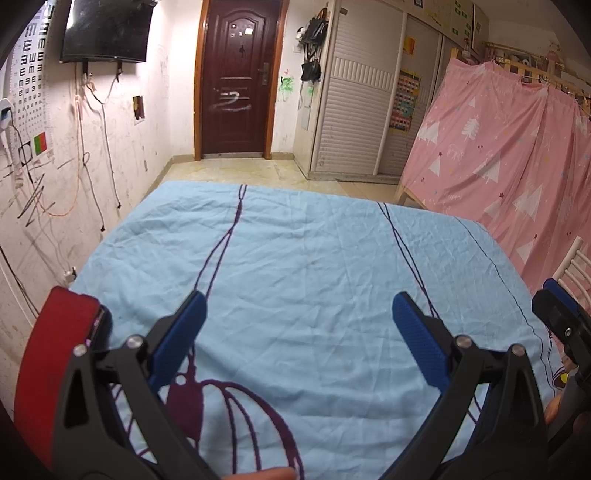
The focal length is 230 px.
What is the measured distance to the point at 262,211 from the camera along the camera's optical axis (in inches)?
10.73

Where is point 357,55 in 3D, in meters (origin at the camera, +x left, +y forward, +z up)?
(-0.511, 1.505, 1.571)

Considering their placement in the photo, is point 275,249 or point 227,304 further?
point 275,249

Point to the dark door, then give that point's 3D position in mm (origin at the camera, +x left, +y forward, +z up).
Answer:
(236, 78), at (661, 1947, 1651)

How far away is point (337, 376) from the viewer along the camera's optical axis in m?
0.127

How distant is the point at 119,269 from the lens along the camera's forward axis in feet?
0.535

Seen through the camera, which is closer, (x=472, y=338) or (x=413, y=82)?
(x=472, y=338)

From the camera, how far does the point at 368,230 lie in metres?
0.273

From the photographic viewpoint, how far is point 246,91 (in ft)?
6.793

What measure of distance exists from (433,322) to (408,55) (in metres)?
2.588

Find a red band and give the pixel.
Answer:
(55,366)

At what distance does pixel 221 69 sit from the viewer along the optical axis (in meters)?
1.841

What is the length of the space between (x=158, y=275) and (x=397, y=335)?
0.208m

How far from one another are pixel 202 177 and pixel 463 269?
2198 millimetres

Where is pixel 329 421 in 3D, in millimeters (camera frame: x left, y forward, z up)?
(-18, 100, -113)

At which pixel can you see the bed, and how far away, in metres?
[314,259], 0.220 metres

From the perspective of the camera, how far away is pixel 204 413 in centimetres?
9.4

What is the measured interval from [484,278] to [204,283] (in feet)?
1.083

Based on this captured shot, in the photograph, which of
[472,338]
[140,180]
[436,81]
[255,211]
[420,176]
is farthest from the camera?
[436,81]

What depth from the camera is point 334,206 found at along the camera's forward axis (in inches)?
11.96
